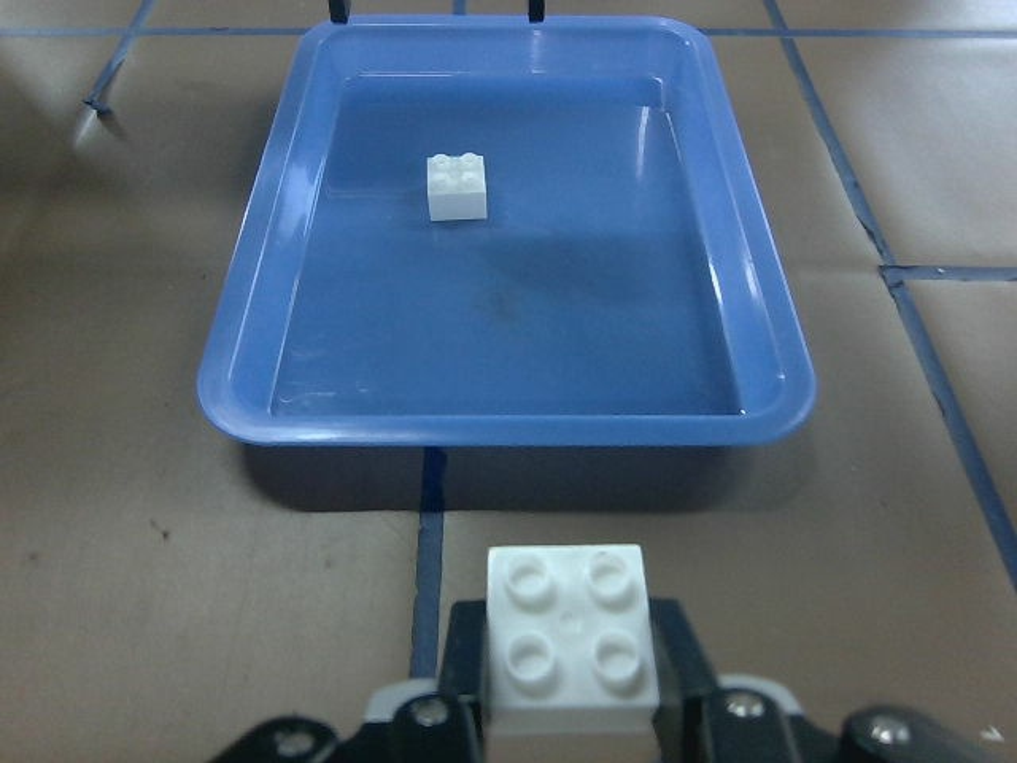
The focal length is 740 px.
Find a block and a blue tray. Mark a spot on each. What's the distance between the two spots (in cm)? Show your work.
Block: pixel (456, 183), depth ≈ 40.5 cm
Blue tray: pixel (612, 310), depth ≈ 37.6 cm
Offset across the image ≈ 10.9 cm
Depth offset = 40.5 - 37.6 = 2.9 cm
Distance = √(offset across the image² + depth offset²) = √(10.9² + 2.9²) = 11.3 cm
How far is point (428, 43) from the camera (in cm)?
49.1
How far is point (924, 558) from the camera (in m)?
0.299
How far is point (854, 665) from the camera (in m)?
0.274
